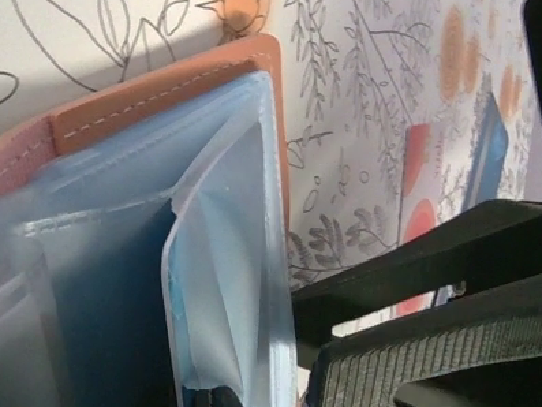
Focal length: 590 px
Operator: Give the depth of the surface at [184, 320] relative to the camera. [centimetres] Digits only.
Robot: 9.1
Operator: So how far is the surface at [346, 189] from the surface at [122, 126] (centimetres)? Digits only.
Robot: 10.4
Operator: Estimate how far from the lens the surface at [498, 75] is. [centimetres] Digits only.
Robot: 37.4
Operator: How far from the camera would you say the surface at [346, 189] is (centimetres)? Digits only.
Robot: 18.4
